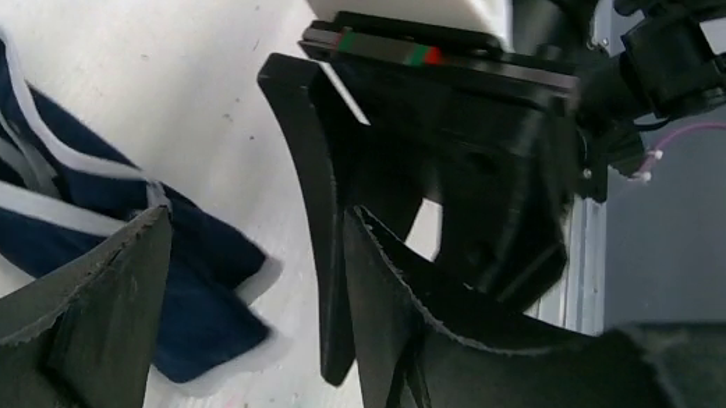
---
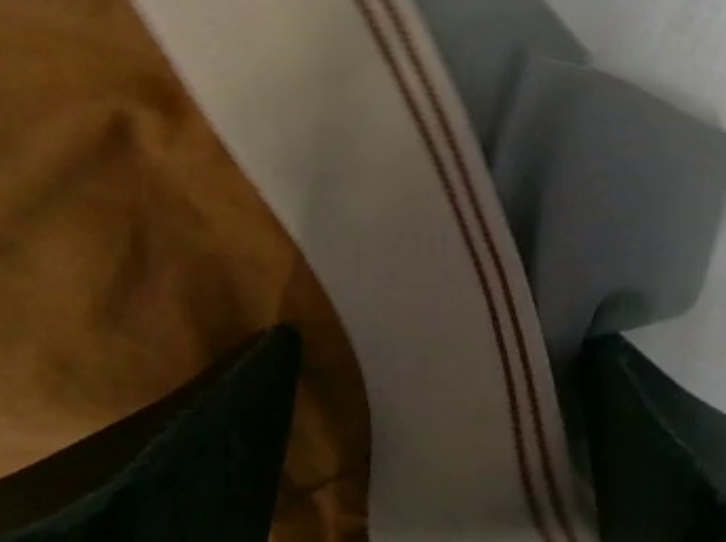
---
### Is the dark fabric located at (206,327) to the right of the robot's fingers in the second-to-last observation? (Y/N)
N

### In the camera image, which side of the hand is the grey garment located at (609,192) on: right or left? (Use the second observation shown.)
right

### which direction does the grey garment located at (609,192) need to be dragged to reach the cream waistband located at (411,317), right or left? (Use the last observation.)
left

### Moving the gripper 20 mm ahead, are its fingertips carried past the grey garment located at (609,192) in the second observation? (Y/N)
Y

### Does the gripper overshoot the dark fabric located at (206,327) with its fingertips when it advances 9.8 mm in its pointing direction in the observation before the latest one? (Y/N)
N

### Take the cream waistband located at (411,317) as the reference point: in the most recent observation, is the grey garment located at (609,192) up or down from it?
up

